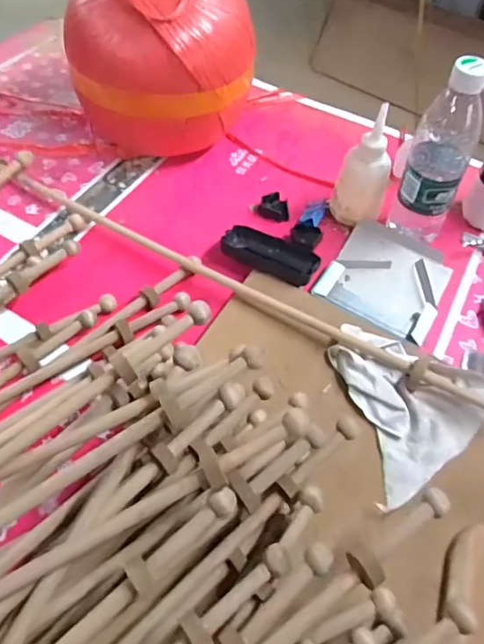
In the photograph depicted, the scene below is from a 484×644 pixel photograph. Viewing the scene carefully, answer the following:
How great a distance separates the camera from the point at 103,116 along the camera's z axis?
23.78 inches

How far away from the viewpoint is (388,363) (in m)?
0.49

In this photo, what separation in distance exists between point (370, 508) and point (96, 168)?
501mm

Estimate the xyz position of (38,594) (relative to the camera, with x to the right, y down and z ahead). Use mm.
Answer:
(-123, 162, 342)

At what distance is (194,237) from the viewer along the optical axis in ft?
2.03

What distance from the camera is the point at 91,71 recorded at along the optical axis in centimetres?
55.8

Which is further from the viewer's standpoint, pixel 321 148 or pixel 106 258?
pixel 321 148

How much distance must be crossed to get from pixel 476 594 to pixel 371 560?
0.13 metres

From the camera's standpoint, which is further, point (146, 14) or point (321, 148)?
point (321, 148)

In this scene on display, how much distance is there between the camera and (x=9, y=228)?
592 millimetres

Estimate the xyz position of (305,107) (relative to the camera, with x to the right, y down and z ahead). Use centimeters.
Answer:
(9.6, -32.7, 74.5)

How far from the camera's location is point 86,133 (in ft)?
2.22

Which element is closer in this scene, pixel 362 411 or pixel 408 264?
pixel 362 411

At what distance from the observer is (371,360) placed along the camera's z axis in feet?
1.62

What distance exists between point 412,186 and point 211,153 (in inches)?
10.89

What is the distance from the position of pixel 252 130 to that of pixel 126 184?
7.75 inches

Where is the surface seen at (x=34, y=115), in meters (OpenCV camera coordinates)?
(-0.291, -0.292, 0.701)

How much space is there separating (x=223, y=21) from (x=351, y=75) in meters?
1.23

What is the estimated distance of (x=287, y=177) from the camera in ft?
2.13

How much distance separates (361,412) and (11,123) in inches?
23.19

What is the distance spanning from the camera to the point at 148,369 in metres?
0.48

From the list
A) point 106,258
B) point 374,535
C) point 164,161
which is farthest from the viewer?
point 164,161

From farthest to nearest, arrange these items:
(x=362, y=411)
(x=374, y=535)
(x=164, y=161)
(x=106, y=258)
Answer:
(x=164, y=161) → (x=106, y=258) → (x=362, y=411) → (x=374, y=535)
